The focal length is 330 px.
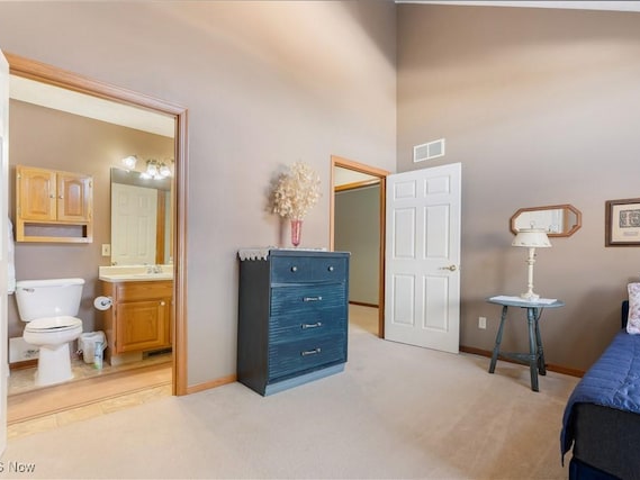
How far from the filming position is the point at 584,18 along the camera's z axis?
2.80m

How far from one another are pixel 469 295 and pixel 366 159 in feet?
6.10

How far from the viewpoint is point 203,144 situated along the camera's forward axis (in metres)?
2.50

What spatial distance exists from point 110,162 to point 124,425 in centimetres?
273

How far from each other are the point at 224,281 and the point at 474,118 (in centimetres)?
299

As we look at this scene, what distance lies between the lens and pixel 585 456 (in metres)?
1.21

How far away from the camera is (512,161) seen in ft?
10.5

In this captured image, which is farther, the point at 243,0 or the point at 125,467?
the point at 243,0

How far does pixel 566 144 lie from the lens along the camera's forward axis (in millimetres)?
2881

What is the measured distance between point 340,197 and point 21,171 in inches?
207

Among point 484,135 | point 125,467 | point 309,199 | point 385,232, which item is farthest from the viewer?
point 385,232

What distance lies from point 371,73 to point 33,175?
3.58 metres

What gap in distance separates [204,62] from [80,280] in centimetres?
232

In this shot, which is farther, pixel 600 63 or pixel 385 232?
pixel 385 232

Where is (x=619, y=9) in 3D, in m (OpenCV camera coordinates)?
(2.40, -1.85, 2.60)

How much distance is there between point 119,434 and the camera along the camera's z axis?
6.26 ft

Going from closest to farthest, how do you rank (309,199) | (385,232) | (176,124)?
(176,124), (309,199), (385,232)

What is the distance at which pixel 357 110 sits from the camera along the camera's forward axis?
12.1 ft

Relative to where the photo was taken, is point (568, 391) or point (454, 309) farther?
point (454, 309)

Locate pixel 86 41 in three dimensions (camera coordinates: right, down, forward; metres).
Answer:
(-1.38, -1.18, 2.04)

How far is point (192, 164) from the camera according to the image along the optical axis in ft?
8.01

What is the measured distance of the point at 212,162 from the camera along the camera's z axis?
2.54m

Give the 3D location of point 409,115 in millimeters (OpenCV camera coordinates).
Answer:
(1106, -1528, 4060)
